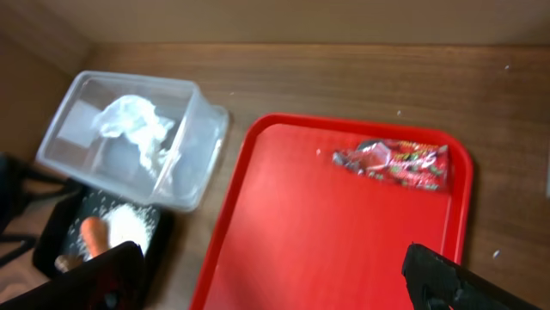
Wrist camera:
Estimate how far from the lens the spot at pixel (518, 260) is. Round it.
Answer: It's 0.28 metres away.
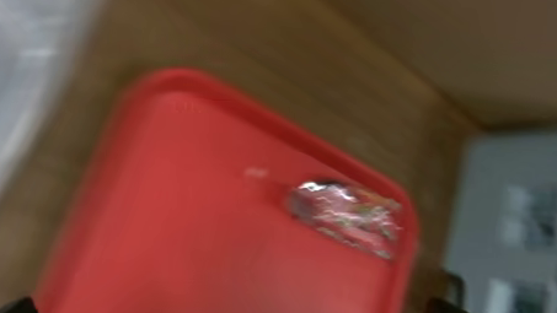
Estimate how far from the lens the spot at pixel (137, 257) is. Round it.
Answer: It's 0.27 metres away.
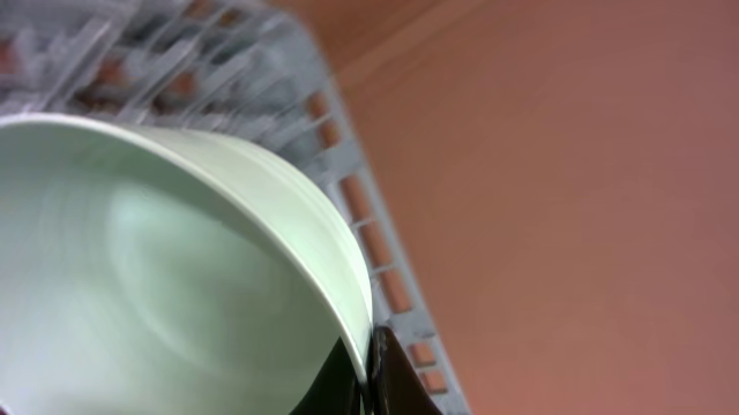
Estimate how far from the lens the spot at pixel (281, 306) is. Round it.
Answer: It's 0.14 metres away.
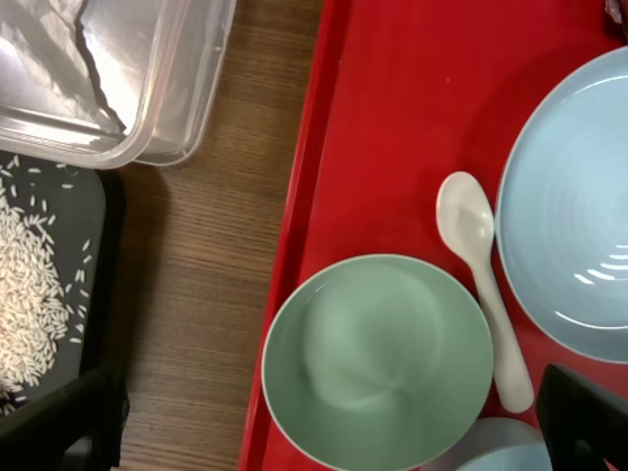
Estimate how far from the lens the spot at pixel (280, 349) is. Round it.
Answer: It's 0.23 metres away.
